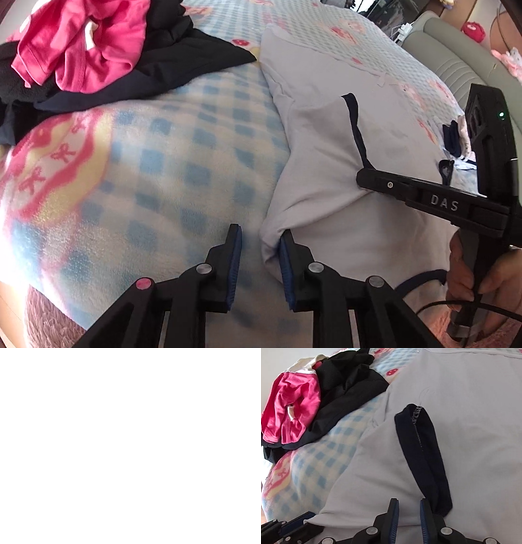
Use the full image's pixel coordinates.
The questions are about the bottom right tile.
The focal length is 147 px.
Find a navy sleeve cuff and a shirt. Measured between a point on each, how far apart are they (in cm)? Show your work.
Navy sleeve cuff: at (426, 452), depth ~ 12.5 cm
Shirt: at (504, 429), depth ~ 12.5 cm
Difference across the image ~ 9.0 cm
Depth difference = 12.5 - 12.5 = 0.0 cm
Straight-line distance = sqrt(difference across the image**2 + depth difference**2) = sqrt(9.0**2 + 0.0**2) = 9.0 cm
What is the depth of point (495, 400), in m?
0.150
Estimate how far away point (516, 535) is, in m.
0.072
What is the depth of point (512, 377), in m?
0.165
